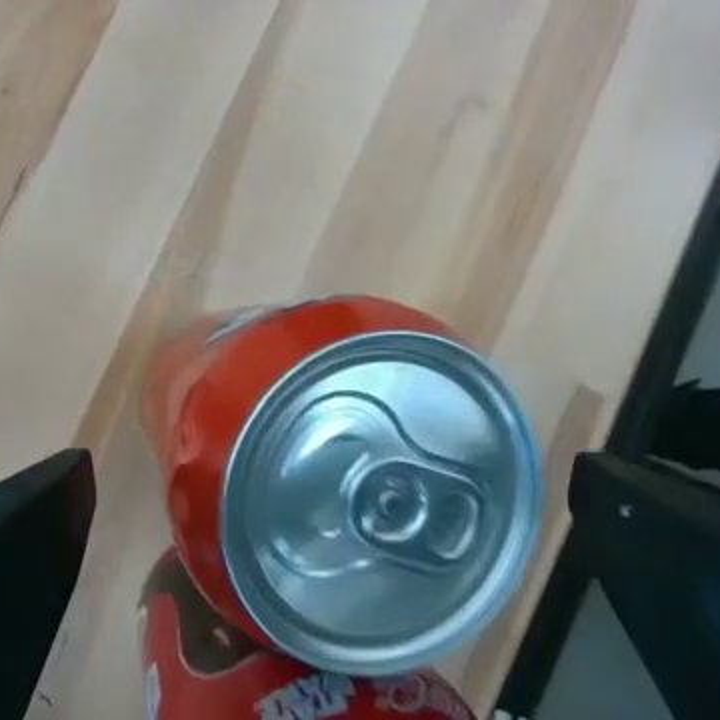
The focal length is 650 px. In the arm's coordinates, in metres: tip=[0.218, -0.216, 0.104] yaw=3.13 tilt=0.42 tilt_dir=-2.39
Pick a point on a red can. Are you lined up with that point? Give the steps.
Red can: pixel (351, 481)
Going straight down, the gripper lands at: (335, 479)
Error right in the image ~ -0.003 m
Error up in the image ~ 0.003 m
Image right, in the arm's axes = (cos(yaw), sin(yaw)) = (cos(3.13), sin(3.13)) = (-1.000, 0.012)
Image up, in the arm's axes = (-sin(yaw), cos(yaw)) = (-0.012, -1.000)
Move = error right * image right + error up * image up = -0.003 * (-1.000, 0.012) + 0.003 * (-0.012, -1.000) = (0.003, -0.003) m
New position = tip + move = (0.218, -0.216) + (0.003, -0.003) = (0.221, -0.219) m
Length of the move = sqrt(0.003**2 + (-0.003)**2) = 0.004 m
Lined up (within 0.02 m)? 0.004 < 0.02, so yes
